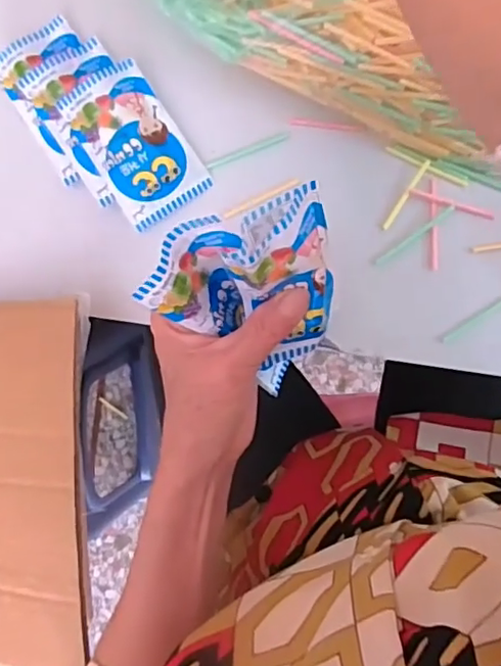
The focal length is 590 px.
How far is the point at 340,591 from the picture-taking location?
288 millimetres

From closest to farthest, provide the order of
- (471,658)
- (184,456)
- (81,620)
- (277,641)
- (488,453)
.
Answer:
(471,658) < (277,641) < (184,456) < (81,620) < (488,453)

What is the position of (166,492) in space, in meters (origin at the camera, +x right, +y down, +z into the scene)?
(-0.047, 0.089, 0.332)

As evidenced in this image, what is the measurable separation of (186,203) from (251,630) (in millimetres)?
279

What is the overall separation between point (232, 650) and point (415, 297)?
10.19 inches

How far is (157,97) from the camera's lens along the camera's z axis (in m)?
0.41

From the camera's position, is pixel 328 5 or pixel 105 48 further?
pixel 105 48

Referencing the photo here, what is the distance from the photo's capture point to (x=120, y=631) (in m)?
0.35

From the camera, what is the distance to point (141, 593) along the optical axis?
348 millimetres

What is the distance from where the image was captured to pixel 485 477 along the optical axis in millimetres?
454

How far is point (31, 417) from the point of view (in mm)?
398

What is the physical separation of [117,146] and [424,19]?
23.1cm

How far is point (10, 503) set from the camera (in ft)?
1.34

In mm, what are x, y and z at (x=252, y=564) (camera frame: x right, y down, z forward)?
(1, 178, 457)

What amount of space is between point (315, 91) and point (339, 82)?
1.8cm

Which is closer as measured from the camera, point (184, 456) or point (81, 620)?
point (184, 456)

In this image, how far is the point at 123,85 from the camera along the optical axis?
1.325 feet

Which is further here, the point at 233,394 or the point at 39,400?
the point at 39,400

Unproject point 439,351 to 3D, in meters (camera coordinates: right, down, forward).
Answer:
(0.136, 0.013, 0.418)

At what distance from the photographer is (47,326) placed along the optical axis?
1.256 feet

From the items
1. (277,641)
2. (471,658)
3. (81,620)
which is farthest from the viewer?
(81,620)

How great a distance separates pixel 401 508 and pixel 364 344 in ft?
0.38

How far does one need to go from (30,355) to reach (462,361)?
0.30 m
